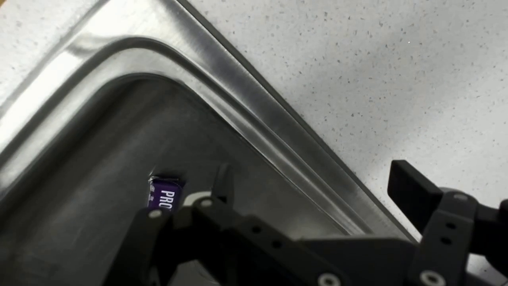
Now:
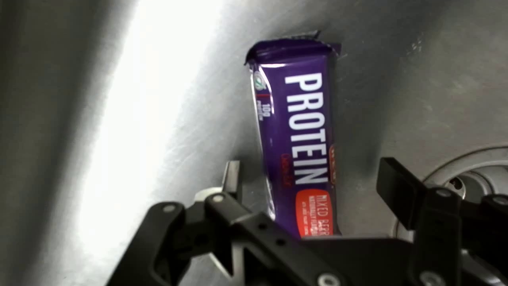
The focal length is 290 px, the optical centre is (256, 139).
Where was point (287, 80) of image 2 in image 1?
[162, 191]
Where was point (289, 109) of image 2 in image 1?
[160, 200]
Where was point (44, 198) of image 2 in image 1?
[41, 207]
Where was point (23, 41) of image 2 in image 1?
[65, 156]
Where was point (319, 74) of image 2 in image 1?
[173, 192]
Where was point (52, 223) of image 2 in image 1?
[39, 217]
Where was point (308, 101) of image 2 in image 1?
[167, 199]
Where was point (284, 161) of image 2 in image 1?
hidden
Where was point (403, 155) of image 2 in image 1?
hidden
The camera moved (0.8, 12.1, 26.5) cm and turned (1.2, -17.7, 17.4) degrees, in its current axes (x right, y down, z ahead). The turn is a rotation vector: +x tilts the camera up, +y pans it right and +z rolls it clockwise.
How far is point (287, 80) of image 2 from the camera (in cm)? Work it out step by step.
Match in image 1: (162, 191)
Lens distortion: small
Corrected for the turn = (162, 191) rotated by (-1.2, 17.7, -17.4) degrees = (273, 207)
Disparity in y = 207 - 80 = 127 px
Pixels from centre = 207 - 139 = 68 px
Depth = (focal length · move down - pixels from centre · move ahead) / disparity = (290 · 12.1 - 68 · 26.5) / 127 = (3509 - 1802) / 127 = 1707 / 127 = 13.4 cm
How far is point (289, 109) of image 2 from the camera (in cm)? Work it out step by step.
Match in image 1: (160, 200)
Lens distortion: small
Corrected for the turn = (160, 200) rotated by (-1.2, 17.7, -17.4) degrees = (274, 215)
Disparity in y = 215 - 109 = 106 px
Pixels from centre = 215 - 139 = 76 px
Depth = (focal length · move down - pixels from centre · move ahead) / disparity = (290 · 12.1 - 76 · 26.5) / 106 = (3509 - 2014) / 106 = 1495 / 106 = 14.1 cm
